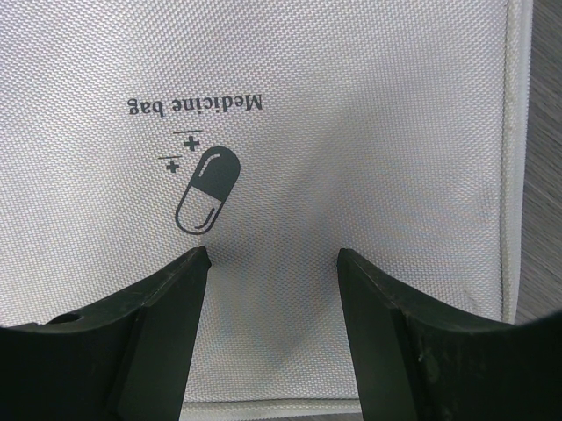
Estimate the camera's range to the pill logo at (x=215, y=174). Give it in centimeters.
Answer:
I'd estimate 14.5 centimeters.
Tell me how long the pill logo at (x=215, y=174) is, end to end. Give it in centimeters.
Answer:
Looks like 4.0 centimeters.
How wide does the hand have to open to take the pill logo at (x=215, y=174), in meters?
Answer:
0.016 meters
